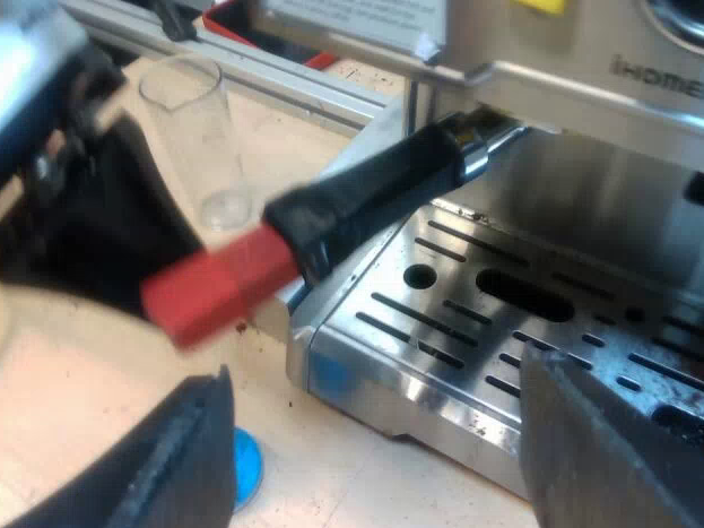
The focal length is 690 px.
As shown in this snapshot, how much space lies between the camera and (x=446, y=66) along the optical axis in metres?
0.21

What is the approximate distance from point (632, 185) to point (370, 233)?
155 mm

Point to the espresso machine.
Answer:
(582,93)

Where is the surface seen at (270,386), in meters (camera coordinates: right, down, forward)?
(-0.049, 0.073, 0.413)

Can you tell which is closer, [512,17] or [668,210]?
[512,17]

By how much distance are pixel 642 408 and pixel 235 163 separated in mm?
297

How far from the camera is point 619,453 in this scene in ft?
0.28

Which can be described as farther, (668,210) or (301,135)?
(301,135)

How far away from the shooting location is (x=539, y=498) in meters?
0.11

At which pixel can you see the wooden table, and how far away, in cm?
(85, 387), 41.8 cm

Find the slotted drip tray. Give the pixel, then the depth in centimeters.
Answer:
(503, 330), 36.0 centimeters

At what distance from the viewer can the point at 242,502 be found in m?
0.35

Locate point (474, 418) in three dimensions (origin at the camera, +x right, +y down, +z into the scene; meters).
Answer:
(0.059, 0.075, 0.331)

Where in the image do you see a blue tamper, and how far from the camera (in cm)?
(245,466), 36.3 cm

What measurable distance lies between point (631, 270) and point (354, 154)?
19.5 centimetres

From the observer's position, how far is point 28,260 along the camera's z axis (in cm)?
21.9

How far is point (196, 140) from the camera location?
1.434ft

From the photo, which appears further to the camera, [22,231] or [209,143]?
[209,143]

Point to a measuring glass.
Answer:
(192, 127)

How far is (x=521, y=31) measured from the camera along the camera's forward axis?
0.19m

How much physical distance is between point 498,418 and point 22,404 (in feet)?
0.91

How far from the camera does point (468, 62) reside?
0.21 metres
